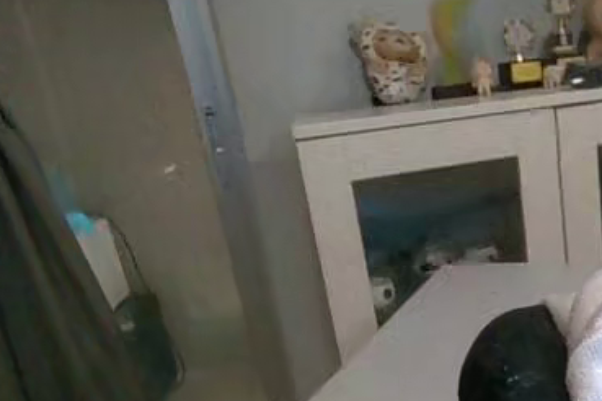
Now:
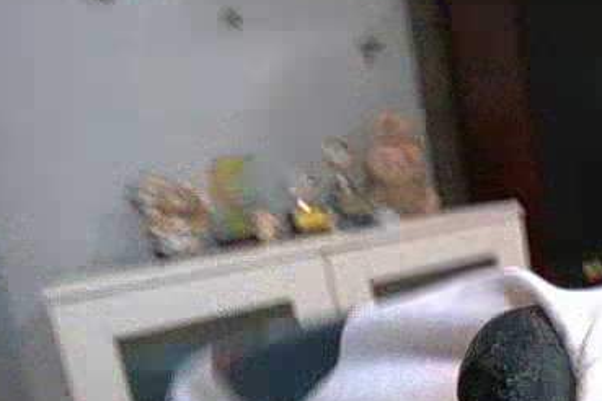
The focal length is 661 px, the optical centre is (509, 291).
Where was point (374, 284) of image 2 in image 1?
[600, 146]
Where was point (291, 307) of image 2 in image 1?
[517, 163]
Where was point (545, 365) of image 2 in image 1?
on the gripper
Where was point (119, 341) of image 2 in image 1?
[355, 184]
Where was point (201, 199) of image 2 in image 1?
[419, 44]
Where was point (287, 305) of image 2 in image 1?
[515, 161]
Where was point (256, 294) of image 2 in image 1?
[484, 148]
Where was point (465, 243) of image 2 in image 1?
out of view
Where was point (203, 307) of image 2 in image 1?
[432, 157]
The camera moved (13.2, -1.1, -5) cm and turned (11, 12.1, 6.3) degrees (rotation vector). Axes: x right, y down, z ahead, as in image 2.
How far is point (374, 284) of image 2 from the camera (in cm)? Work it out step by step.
In image 1: (600, 146)
Lens distortion: small
With the camera's turn undone = (600, 146) rotated by (-11, -12.1, -6.3) degrees = (450, 275)
Shift in x = 450 - 374 = 76 px
Pixels from centre = 450 - 509 = -59 px
Depth = (focal length · move right - pixels from centre · move ahead) / shift = (661 · 13.2 - (-59) · (-5)) / 76 = (8725.2 - 295) / 76 = 8430.2 / 76 = 110.9 cm
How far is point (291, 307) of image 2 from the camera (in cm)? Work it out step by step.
In image 1: (517, 163)
Lens distortion: small
With the camera's turn undone = (517, 163) rotated by (-11, -12.1, -6.3) degrees = (369, 298)
Shift in x = 369 - 291 = 78 px
Pixels from centre = 369 - 509 = -140 px
Depth = (focal length · move right - pixels from centre · move ahead) / shift = (661 · 13.2 - (-140) · (-5)) / 78 = (8725.2 - 700) / 78 = 8025.2 / 78 = 102.9 cm
